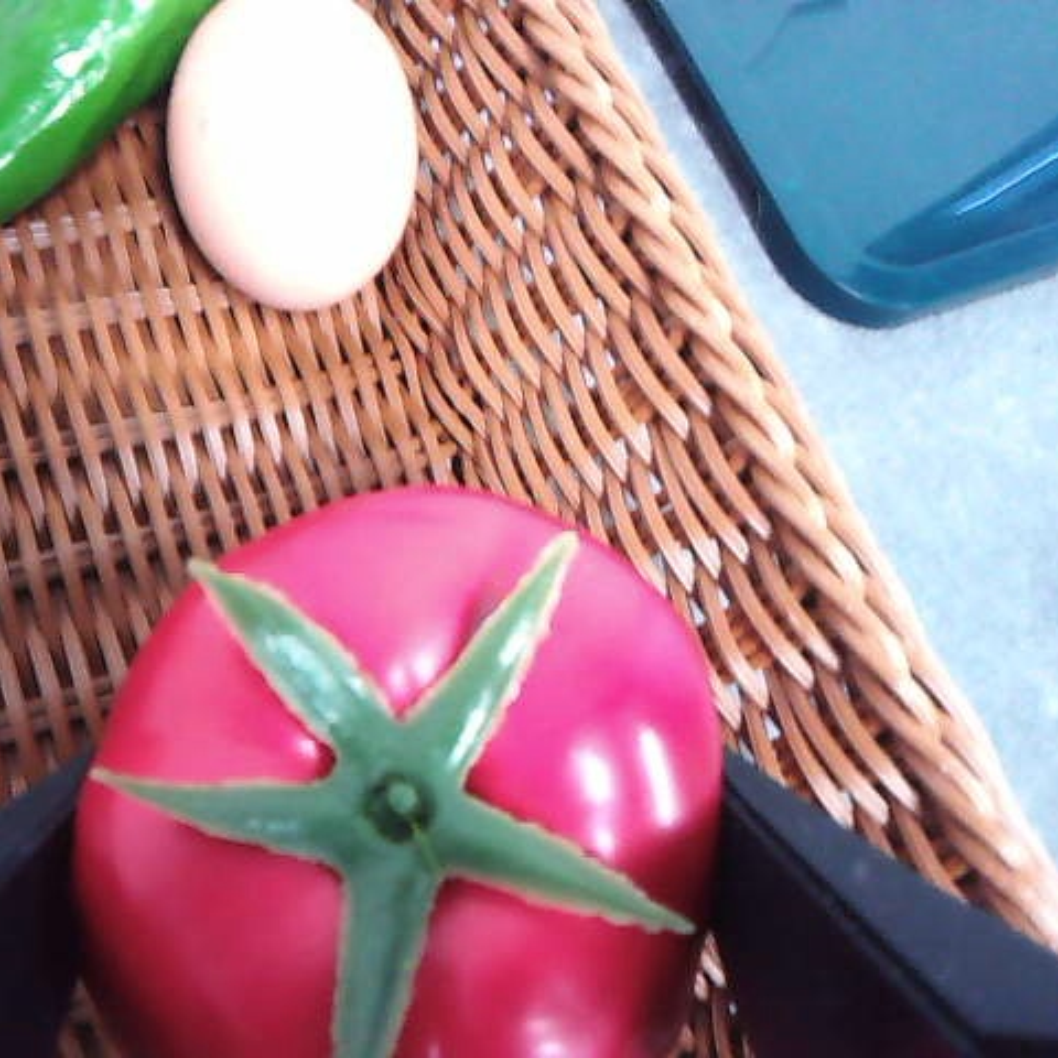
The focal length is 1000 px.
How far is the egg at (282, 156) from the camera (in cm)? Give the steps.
Actual size ≈ 4.3 cm
Opposite edges: (168, 156), (417, 156)
Apparent size = 417 - 168 = 249 px
Depth = focal length · actual size / apparent size = 1000 · 4.3 / 249 = 17.3 cm
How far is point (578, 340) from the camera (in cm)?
16.5
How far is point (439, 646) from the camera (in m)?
0.090
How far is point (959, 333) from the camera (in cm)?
24.6
